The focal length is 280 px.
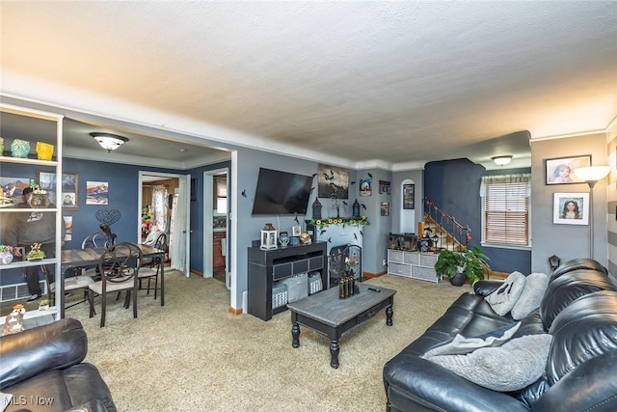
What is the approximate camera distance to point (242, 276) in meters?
3.69

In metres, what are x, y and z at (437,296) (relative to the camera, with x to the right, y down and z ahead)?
(1.99, 1.40, 4.35)

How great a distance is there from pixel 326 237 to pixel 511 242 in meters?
3.88

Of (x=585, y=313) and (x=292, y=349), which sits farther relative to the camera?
(x=292, y=349)

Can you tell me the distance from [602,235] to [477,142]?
1728 mm

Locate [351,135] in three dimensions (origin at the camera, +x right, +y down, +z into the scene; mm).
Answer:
(573, -940, 3752)

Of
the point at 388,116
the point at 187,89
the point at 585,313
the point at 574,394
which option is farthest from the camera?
the point at 388,116

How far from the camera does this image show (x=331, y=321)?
238 centimetres

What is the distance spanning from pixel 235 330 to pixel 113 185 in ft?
11.7

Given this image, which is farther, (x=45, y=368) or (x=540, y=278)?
(x=540, y=278)

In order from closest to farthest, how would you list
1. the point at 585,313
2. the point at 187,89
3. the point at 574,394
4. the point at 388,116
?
the point at 574,394 < the point at 585,313 < the point at 187,89 < the point at 388,116

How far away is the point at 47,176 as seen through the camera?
4.20 meters

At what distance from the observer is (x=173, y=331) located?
3084 millimetres

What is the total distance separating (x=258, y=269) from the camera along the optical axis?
3596 millimetres

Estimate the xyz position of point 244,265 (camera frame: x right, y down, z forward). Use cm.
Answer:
(-85, 79, 373)

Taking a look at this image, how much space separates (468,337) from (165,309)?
11.6 ft

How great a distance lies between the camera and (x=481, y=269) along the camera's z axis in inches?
189

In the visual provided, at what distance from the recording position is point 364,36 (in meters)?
1.59

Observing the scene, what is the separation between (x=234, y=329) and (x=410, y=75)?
3027 mm

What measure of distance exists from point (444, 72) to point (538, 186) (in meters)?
2.22

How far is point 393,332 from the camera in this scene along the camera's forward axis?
3084 millimetres

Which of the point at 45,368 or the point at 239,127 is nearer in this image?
the point at 45,368

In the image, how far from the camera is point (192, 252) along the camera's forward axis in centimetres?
565
